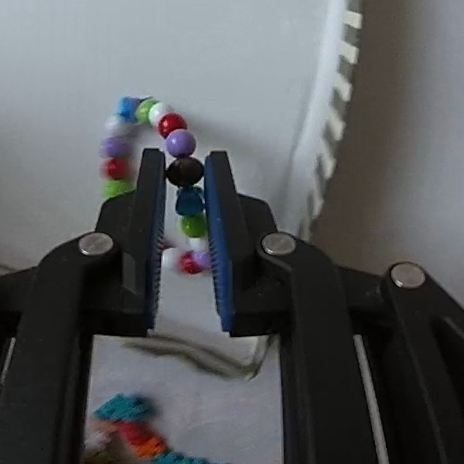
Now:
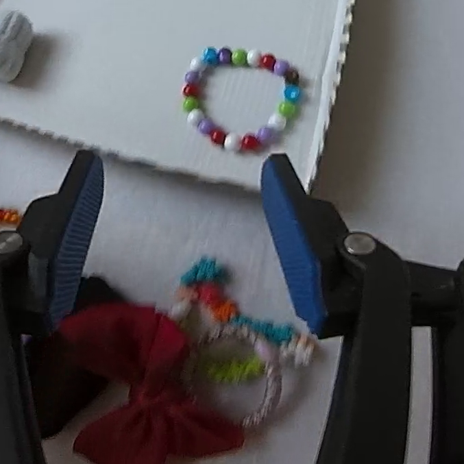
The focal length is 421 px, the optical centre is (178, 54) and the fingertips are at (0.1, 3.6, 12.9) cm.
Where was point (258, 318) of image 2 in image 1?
[191, 455]
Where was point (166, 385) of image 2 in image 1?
out of view
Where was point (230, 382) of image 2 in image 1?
out of view
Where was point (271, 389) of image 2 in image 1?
out of view
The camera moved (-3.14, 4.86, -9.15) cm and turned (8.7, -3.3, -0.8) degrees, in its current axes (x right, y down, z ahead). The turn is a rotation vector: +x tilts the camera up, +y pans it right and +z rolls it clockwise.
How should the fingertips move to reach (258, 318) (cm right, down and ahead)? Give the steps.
Match in image 1: (191, 455)
Lens distortion: too large to triangulate
Depth by eye ≈ 17.9 cm
Right of the camera ≈ 4.0 cm
Down from the camera ≈ 13.3 cm
Offset = (right, down, depth) − fingertips = (4.0, 13.3, 17.9) − (0.1, 3.6, 12.9) = (3.9, 9.7, 5.0) cm
Between the fingers? no
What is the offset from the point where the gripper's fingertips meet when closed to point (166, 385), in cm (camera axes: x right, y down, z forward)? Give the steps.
Match in image 1: out of view, so can't triangulate
Depth by eye ≈ 15.1 cm
Right of the camera ≈ -0.6 cm
Down from the camera ≈ 15.4 cm
Offset = (right, down, depth) − fingertips = (-0.6, 15.4, 15.1) − (0.1, 3.6, 12.9) = (-0.7, 11.8, 2.2) cm
Between the fingers? no
